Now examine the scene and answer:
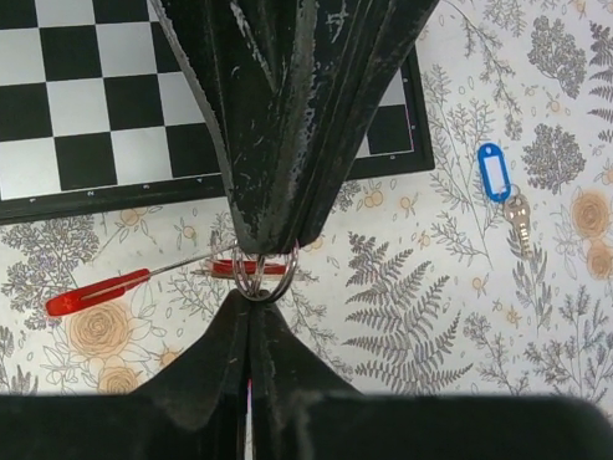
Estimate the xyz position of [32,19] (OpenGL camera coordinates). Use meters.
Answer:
(-0.174, 0.135, -0.326)

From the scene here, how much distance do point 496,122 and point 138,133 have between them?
29.1 cm

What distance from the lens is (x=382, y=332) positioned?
414 millimetres

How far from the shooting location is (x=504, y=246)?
45.5 cm

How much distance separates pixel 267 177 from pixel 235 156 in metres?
0.012

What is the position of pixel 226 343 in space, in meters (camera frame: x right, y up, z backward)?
(-0.015, -0.021, -0.100)

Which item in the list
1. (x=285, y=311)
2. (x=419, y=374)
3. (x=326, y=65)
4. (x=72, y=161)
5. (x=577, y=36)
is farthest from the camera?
(x=577, y=36)

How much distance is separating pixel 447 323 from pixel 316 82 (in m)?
0.363

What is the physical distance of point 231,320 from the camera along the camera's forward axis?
0.115 m

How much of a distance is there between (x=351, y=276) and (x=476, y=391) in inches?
5.50

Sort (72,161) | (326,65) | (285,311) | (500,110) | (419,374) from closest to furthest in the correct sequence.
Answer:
(326,65) → (72,161) → (285,311) → (419,374) → (500,110)

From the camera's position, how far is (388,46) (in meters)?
0.106

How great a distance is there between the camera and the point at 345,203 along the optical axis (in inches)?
16.20

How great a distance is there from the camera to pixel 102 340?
34.7cm

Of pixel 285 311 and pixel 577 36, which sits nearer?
pixel 285 311

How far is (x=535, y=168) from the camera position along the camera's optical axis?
0.470 metres

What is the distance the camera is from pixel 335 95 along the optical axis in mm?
105

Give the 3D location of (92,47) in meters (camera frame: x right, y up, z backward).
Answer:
(-0.139, 0.119, -0.337)

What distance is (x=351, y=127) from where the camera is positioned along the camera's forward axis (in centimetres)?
11.1

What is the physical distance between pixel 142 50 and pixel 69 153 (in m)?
0.084

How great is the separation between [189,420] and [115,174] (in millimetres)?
322

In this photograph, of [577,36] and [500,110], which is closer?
[500,110]

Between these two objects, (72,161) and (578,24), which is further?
(578,24)
